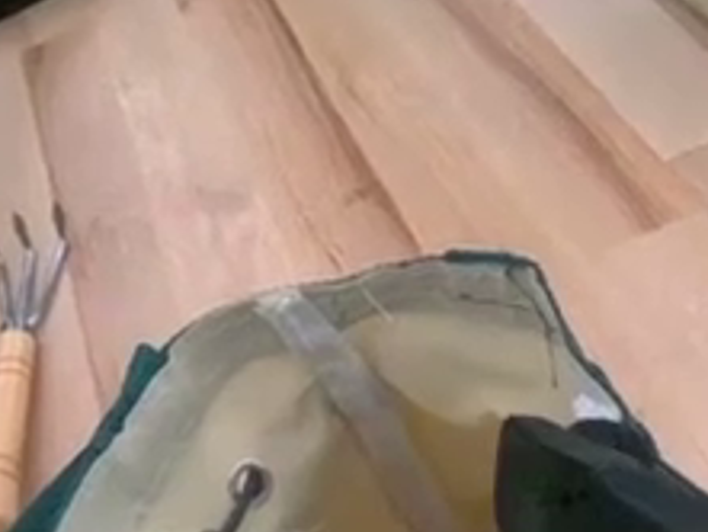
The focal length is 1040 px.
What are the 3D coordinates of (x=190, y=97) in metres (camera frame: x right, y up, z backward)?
(-0.081, 0.082, -0.506)

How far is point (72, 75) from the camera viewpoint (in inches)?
21.39

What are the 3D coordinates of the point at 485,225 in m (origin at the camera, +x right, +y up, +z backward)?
(0.047, 0.015, -0.413)

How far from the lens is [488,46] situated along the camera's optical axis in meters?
0.48

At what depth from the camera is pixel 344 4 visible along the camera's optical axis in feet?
1.71

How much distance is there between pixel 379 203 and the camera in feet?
1.42

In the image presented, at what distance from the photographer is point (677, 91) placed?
0.43 m

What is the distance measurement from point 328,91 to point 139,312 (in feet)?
0.45

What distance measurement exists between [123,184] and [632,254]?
0.22 m

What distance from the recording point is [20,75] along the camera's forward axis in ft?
1.82

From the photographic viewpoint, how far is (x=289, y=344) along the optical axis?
211 mm

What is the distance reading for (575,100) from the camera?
1.457 ft

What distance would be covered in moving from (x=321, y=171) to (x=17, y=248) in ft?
0.48

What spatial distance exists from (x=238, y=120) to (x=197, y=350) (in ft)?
0.95

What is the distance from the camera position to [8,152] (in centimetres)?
51.7

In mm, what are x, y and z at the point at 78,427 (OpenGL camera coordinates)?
(-107, -63, -392)
